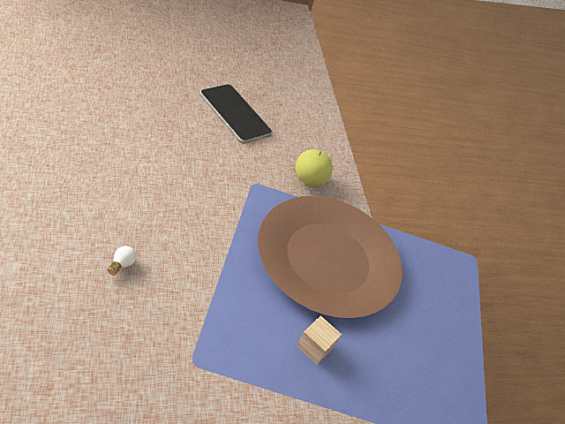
(1) Where along the depth axis is the plate at (329,256), counting from the camera, in millimeters? Number only.
Solution: 889
(2) For this image, determine the depth of the phone at (236,113). Report lengths in millimeters. Number only.
Solution: 1053
(3) How much more depth does the point at (257,116) have than the block at (319,339), in millimeters? Number only.
Solution: 317
(4) Which of these is closer to the viewer: the point at (252,52) or the bulb at (122,260)?
Solution: bulb at (122,260)
(5) What depth would a depth sensor at the camera report for the point at (145,8), in millimeters? Number only.
Solution: 1217
